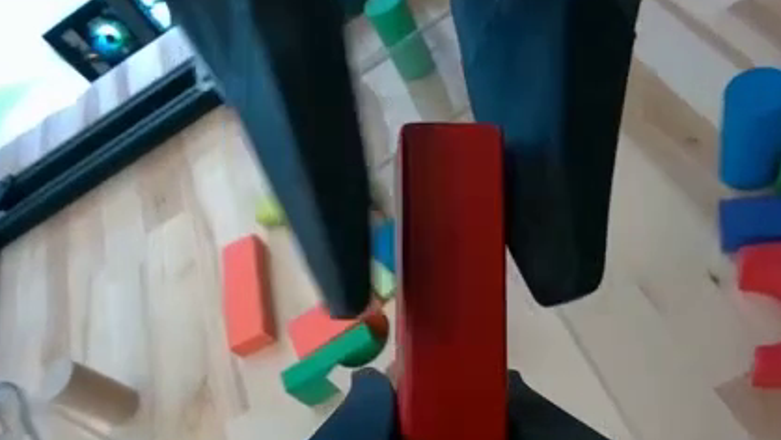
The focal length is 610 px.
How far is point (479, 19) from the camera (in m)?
0.111
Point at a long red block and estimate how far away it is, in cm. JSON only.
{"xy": [452, 312], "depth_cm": 8.4}
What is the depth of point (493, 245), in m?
0.085
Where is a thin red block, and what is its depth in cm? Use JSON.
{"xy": [245, 256], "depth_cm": 44.2}
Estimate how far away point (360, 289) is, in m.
0.074
